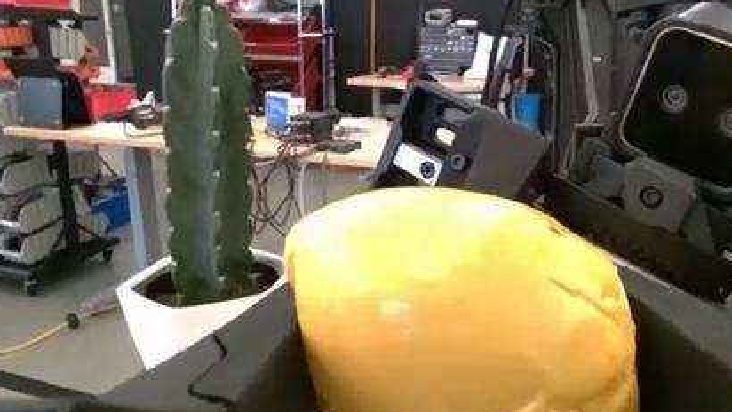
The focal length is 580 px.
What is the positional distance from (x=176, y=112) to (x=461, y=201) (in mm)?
397

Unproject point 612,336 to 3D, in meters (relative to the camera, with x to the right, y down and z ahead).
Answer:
(0.031, 0.017, 0.071)

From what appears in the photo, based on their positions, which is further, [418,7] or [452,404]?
[418,7]

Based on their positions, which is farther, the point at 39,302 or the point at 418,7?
the point at 418,7

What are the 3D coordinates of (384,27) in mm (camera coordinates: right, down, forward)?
(151, -1364, 4367)

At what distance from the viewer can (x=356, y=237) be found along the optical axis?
0.08 meters

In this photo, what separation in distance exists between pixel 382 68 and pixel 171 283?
4.07 meters

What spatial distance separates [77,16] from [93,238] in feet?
3.42

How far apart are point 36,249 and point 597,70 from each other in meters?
2.81

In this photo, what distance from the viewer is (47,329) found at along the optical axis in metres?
2.39

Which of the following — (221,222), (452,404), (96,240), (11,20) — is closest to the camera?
(452,404)

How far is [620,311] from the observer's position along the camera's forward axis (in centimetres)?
7.5

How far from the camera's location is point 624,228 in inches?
6.85

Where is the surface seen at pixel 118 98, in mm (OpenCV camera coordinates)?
(-1030, -453, 2497)

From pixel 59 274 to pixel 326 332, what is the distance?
3.08 metres

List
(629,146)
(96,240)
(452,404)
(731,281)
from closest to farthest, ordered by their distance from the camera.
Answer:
1. (452,404)
2. (731,281)
3. (629,146)
4. (96,240)

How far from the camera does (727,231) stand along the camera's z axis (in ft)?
0.54

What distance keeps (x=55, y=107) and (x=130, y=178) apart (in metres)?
0.47

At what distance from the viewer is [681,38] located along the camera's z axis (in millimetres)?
163

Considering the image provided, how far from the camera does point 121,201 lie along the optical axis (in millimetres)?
3164

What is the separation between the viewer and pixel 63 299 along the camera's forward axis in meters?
2.63

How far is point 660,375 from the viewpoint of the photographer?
78mm

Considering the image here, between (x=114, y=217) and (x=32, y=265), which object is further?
(x=114, y=217)
